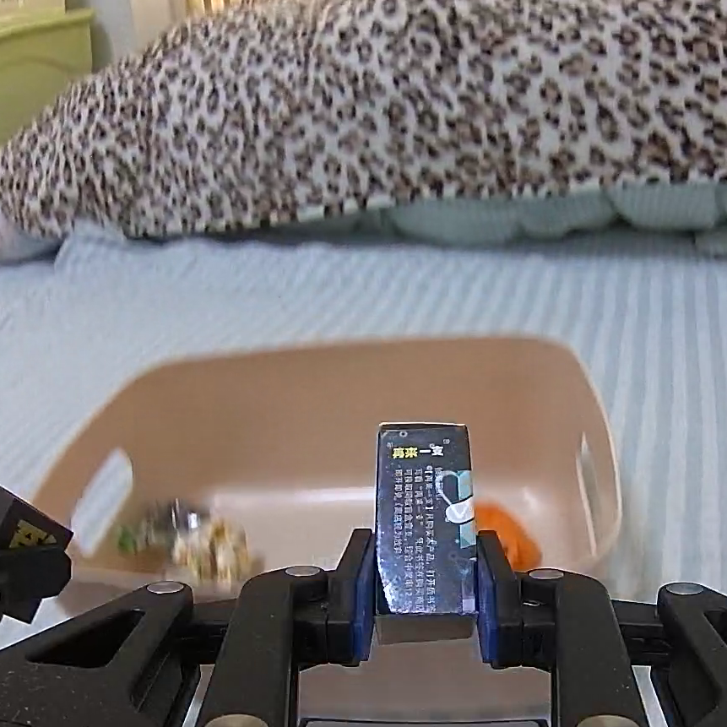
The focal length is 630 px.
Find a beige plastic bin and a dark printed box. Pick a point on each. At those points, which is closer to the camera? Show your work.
Beige plastic bin: pixel (346, 367), depth ~ 40.9 cm
Dark printed box: pixel (424, 523), depth ~ 12.9 cm
Depths: 12.9 < 40.9
Answer: dark printed box
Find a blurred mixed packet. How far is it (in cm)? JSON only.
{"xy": [194, 536], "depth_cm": 38.0}
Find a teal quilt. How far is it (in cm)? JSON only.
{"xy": [642, 215], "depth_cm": 76.0}
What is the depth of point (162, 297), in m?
0.77
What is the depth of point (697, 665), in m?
0.07
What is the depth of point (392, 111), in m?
0.72
